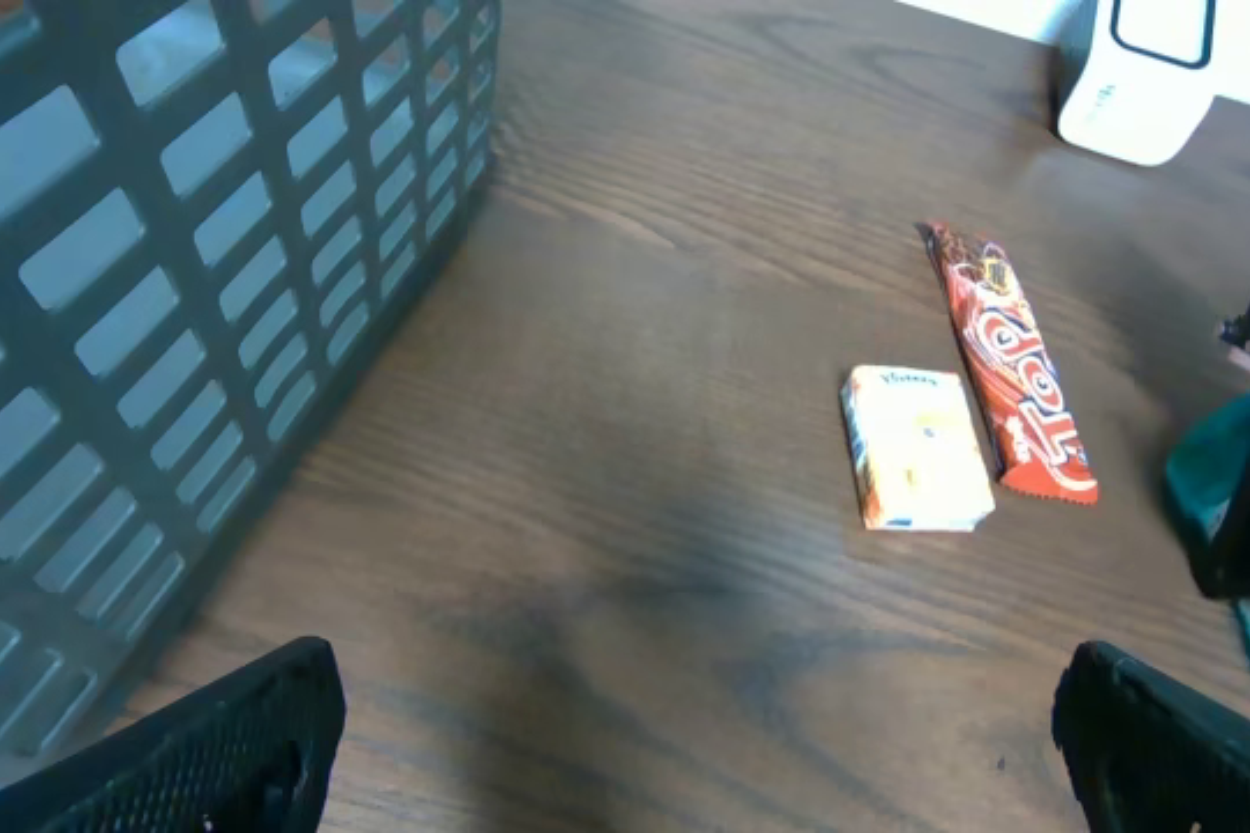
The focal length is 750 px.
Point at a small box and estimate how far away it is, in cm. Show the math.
Position in the image: (913, 440)
Opposite edges: (904, 368), (931, 528)
Apparent span = sqrt((931 - 904)^2 + (528 - 368)^2) = 162 px
Real span: about 7.6 cm
Distance = focal length * real span / apparent span = 750 * 7.6 / 162 = 35.2 cm
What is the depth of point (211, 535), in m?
0.25
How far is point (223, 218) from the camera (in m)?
0.18
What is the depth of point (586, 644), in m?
0.28
